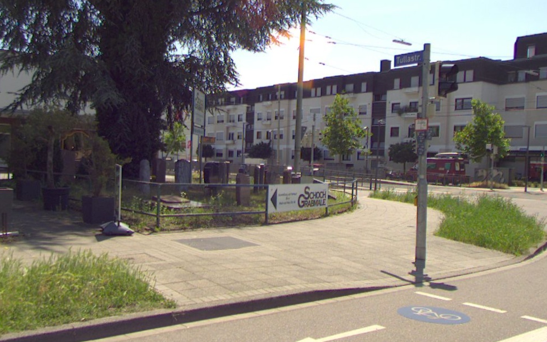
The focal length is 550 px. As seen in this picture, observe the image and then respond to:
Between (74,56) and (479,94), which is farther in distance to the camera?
(479,94)

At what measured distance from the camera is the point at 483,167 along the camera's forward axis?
59.1m

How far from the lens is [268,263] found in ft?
25.8

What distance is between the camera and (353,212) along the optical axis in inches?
615

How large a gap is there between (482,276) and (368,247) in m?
2.02

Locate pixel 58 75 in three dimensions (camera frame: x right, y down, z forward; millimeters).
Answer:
(-6879, -2944, 17098)

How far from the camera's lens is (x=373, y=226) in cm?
1264

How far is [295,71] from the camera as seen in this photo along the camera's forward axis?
91.0 feet

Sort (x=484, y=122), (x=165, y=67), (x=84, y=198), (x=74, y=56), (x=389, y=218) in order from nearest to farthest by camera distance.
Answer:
(x=84, y=198), (x=389, y=218), (x=74, y=56), (x=165, y=67), (x=484, y=122)

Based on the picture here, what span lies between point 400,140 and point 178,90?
49553 mm

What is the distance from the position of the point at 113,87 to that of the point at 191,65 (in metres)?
3.76

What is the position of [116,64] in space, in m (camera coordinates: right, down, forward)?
(-5.38, -3.50, 18.51)

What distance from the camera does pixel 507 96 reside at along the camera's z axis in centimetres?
6071

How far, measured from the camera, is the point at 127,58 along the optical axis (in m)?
18.6

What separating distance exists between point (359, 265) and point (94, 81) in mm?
11832

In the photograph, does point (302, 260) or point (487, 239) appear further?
point (487, 239)

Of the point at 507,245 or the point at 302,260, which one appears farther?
the point at 507,245

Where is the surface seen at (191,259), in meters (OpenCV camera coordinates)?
(-1.15, 1.18, 7.58)

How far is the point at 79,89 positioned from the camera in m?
18.0

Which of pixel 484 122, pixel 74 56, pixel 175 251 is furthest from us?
pixel 484 122

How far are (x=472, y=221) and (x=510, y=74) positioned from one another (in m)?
53.0

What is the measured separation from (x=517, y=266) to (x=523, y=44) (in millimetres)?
59393

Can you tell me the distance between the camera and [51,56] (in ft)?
56.9
